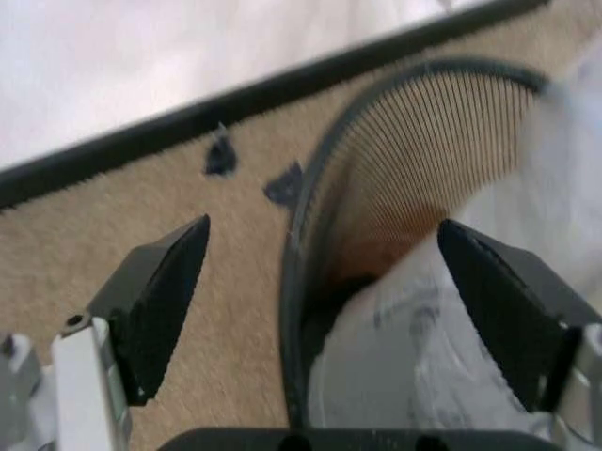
1. How far off is point (x=387, y=62) from whoever took this picture?
512 mm
2. What depth would a depth sensor at the camera report for point (x=331, y=23)?
413 mm
3. Report the depth value at point (x=370, y=51).
480 mm
4. please estimate depth for point (x=494, y=77)
192 mm
5. I want to know how far point (x=49, y=221) is from the camera.
395 mm
6. Which is the more distant of point (x=98, y=267) and point (x=171, y=41)?
point (x=98, y=267)
